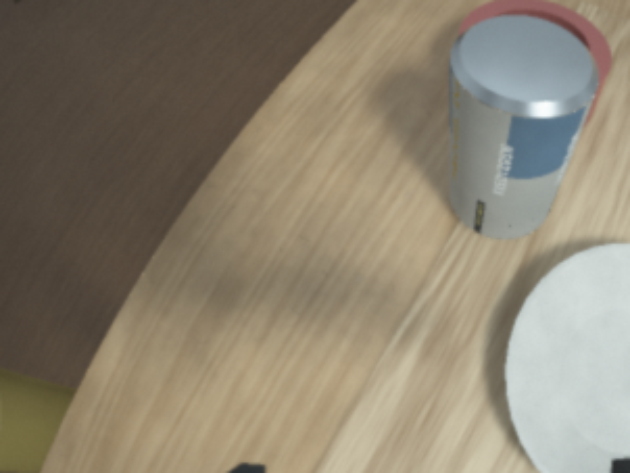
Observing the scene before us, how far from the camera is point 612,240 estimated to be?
0.811 ft

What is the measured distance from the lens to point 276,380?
26.7cm

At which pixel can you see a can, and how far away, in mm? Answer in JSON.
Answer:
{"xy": [514, 121], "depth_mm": 170}

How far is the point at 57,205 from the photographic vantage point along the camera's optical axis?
53.07 inches

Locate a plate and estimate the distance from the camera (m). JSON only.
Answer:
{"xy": [626, 374], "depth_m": 0.208}

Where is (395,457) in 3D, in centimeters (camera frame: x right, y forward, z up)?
(4.1, 22.8, -11.9)

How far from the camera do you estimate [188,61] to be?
4.828 feet

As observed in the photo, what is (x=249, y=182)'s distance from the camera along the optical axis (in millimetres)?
337

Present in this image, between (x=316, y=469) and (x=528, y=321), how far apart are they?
0.144 meters

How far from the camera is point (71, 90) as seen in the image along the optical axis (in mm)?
1623

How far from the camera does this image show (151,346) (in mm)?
300

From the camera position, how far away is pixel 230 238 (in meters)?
0.319

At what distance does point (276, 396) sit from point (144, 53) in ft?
5.413

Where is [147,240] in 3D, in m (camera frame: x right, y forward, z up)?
(-0.442, 1.174, -0.003)
